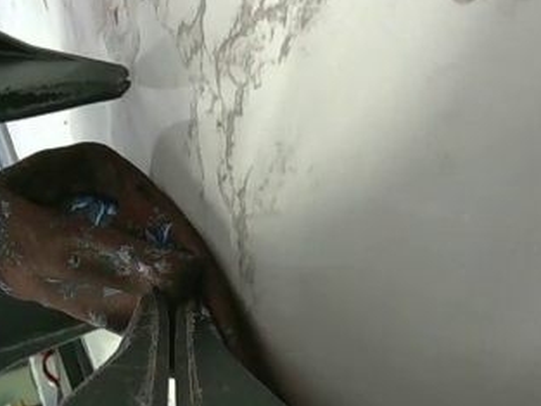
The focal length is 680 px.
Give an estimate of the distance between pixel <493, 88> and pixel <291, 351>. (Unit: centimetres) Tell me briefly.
A straight line from pixel <493, 88> to pixel <291, 351> would be 7.0 centimetres long.

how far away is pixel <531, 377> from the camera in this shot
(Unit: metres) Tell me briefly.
Pixel <531, 377> lies at roughly 0.071 metres from the camera.

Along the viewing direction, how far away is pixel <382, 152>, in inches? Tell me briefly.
From where the picture was taken, pixel <382, 152> is about 3.3 inches away.

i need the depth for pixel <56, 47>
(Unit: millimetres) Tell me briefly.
Pixel <56, 47> has a depth from the camera of 260 millimetres.

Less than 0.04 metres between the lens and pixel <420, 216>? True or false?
False

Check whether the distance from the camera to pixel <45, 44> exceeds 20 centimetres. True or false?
True

